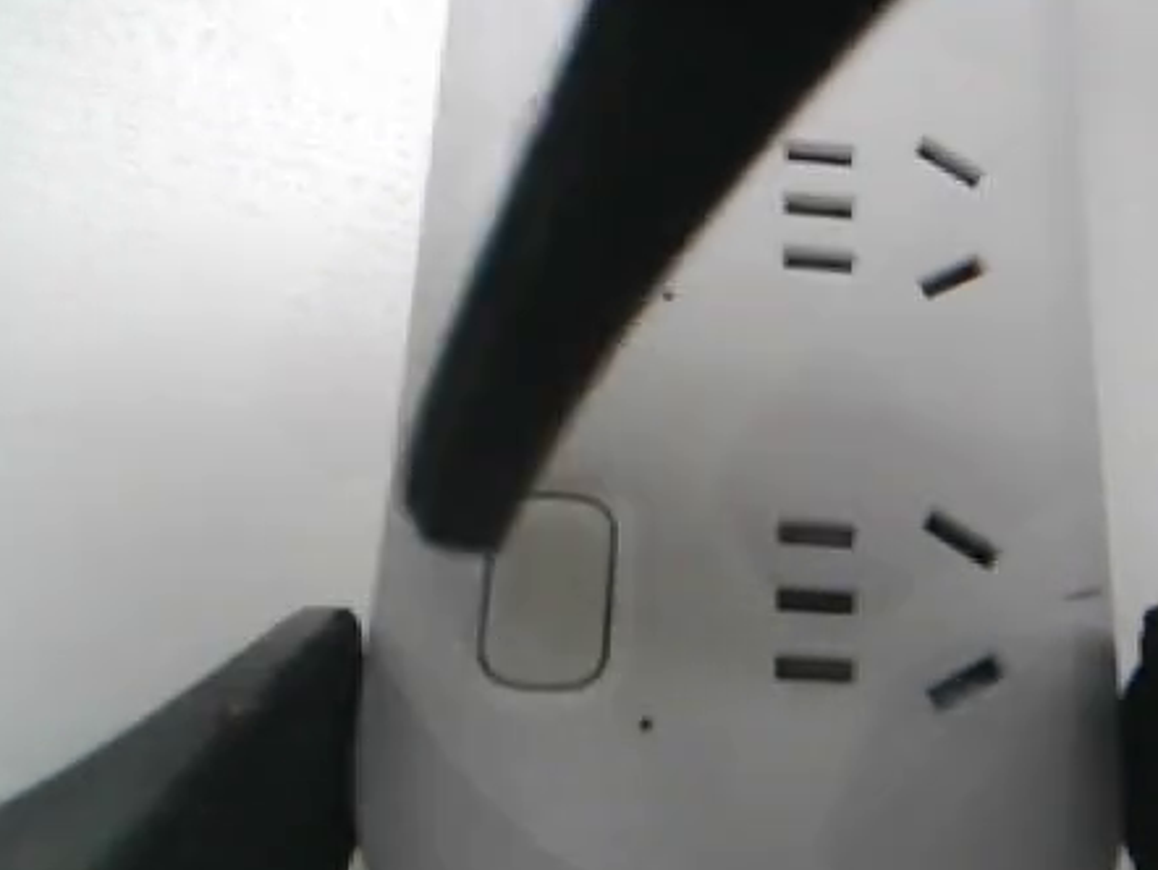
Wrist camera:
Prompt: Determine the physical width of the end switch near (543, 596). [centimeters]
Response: 1.1 cm

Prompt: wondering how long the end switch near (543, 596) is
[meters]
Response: 0.017 m

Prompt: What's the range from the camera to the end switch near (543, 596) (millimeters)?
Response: 114 mm

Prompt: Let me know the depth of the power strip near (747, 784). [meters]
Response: 0.111 m

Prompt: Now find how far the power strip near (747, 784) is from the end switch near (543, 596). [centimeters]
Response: 2.4 cm

